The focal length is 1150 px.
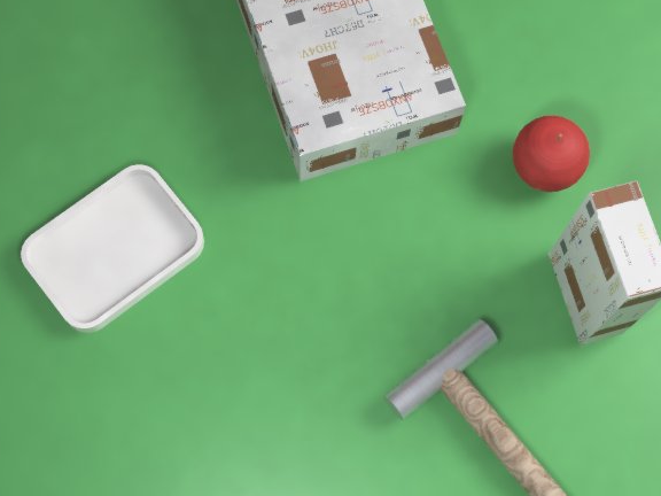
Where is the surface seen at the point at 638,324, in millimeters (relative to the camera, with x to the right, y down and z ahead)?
(280, 69, 1040)

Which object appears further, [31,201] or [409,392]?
[31,201]

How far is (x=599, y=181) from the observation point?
1.08 m

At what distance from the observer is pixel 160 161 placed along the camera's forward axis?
107.8 centimetres

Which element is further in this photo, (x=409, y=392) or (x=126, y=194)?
(x=126, y=194)

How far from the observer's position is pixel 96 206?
106.0 cm

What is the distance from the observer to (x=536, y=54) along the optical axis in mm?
1122

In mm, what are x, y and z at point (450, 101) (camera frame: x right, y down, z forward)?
(108, -132, 1033)

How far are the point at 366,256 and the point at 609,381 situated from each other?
0.806 ft

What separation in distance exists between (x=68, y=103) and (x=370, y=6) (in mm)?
300

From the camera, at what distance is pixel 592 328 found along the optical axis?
0.98 metres

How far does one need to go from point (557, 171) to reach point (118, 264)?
1.323ft

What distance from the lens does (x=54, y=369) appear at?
1.02m

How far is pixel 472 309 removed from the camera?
1.04 metres

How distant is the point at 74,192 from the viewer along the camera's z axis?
1067 millimetres

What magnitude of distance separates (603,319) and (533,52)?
30.5 centimetres
